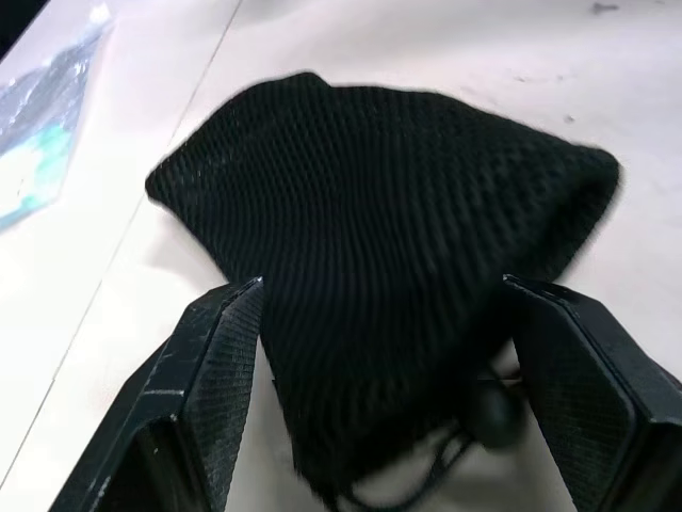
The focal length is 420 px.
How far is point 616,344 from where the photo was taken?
6.6 centimetres

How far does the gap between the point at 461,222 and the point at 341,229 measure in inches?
1.49

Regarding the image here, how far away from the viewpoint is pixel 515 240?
0.087m

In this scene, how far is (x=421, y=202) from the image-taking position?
0.323 ft

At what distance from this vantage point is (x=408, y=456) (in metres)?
0.093

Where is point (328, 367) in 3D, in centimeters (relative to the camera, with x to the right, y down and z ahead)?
(-0.3, 2.4, 9.4)

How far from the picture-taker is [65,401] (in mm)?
170

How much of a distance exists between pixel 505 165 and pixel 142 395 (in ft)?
0.274

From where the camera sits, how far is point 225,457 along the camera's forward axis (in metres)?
0.071

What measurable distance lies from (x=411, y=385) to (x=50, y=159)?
317mm

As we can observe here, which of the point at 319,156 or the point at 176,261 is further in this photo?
the point at 176,261

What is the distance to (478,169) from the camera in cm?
9.5

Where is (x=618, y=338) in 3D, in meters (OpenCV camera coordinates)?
(0.044, 0.013, 0.067)

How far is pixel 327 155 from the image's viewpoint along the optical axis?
135mm

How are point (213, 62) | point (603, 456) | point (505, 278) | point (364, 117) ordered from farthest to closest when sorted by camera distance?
point (213, 62)
point (364, 117)
point (505, 278)
point (603, 456)

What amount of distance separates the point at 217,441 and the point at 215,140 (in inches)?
5.61

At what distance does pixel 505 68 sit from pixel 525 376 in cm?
11.2

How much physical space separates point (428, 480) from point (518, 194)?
64mm

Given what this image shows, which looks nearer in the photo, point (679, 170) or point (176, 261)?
point (679, 170)

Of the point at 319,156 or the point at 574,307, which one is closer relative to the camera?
the point at 574,307

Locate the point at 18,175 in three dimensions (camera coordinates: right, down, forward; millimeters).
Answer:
(-230, -59, 296)

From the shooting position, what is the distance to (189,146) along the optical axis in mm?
192

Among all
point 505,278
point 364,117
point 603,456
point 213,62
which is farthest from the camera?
point 213,62
